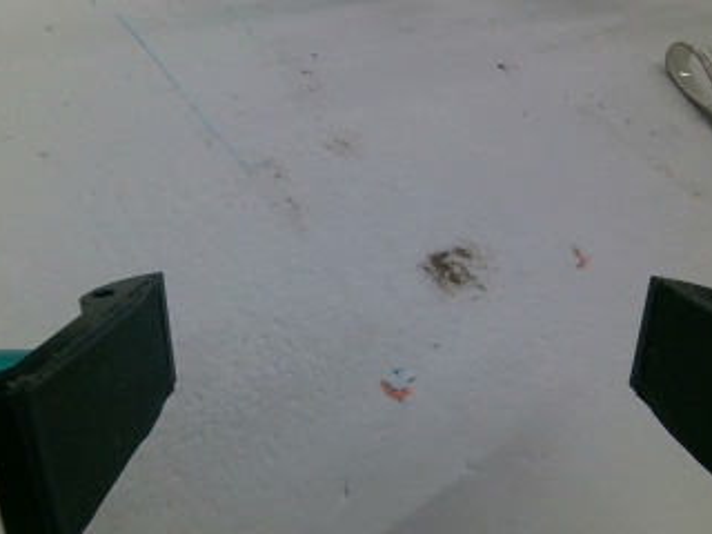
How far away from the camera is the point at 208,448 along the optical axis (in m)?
0.127

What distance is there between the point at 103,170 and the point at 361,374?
0.121 m

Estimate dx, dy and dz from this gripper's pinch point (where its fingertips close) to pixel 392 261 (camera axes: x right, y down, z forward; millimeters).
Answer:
(4, -10, 62)

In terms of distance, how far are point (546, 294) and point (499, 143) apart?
0.086 metres

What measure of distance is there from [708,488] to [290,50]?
249mm

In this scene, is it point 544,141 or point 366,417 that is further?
point 544,141

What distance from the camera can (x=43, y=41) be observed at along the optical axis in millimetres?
218

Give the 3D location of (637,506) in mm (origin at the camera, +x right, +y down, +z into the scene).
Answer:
(80, 68, 137)

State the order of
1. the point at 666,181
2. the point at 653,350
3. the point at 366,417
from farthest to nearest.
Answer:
the point at 666,181
the point at 366,417
the point at 653,350

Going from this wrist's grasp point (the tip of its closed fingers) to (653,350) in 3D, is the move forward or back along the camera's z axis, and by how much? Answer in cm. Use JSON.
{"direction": "back", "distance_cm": 2.1}

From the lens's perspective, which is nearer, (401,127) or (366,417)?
(366,417)

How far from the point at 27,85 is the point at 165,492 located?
17.8cm

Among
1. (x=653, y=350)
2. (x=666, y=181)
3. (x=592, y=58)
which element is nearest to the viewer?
(x=653, y=350)

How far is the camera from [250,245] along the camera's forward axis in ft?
0.552

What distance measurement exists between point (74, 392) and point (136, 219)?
0.117m

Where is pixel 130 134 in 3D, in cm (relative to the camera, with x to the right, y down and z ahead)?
(-9.0, -5.3, 19.1)

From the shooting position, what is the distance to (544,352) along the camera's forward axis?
16.3cm

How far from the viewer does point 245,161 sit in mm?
193

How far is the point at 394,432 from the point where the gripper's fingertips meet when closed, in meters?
0.047

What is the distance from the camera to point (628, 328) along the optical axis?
0.175m

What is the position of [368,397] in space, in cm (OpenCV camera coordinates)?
(0.4, 3.9, 14.3)

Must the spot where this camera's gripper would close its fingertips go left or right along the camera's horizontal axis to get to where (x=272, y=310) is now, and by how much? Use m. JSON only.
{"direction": "left", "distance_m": 0.036}

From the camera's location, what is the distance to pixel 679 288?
87 mm

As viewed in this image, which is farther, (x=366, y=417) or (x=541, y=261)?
(x=541, y=261)

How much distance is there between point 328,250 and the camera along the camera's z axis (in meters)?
0.173

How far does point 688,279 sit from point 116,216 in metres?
0.221

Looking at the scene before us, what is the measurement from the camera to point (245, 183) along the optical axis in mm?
186
